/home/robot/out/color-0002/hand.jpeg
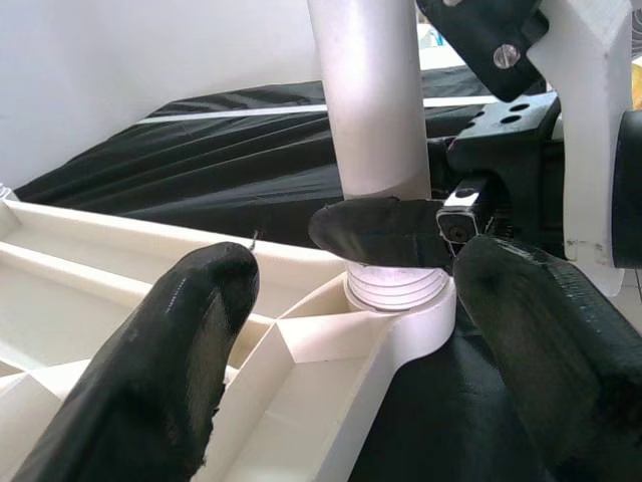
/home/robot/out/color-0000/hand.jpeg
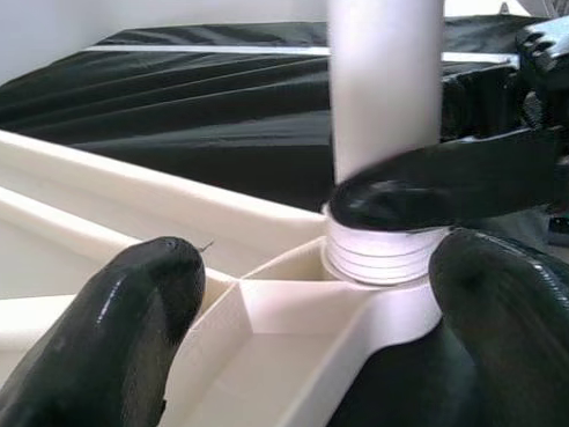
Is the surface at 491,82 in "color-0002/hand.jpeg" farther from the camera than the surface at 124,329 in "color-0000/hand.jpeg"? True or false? True.
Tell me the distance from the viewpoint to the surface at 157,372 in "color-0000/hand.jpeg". 75 mm.
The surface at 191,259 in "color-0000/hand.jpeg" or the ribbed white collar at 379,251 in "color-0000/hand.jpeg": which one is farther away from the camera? The ribbed white collar at 379,251 in "color-0000/hand.jpeg".
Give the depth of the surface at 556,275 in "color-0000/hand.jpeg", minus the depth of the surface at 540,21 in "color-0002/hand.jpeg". -24 mm.
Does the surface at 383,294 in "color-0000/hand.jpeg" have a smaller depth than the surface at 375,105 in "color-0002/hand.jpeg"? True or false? False.
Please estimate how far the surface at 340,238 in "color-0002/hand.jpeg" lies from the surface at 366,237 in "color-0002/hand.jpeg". 15 mm.
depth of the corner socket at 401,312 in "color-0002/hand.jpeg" 192 mm.
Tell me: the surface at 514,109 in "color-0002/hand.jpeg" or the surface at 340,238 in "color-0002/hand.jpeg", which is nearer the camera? The surface at 514,109 in "color-0002/hand.jpeg".
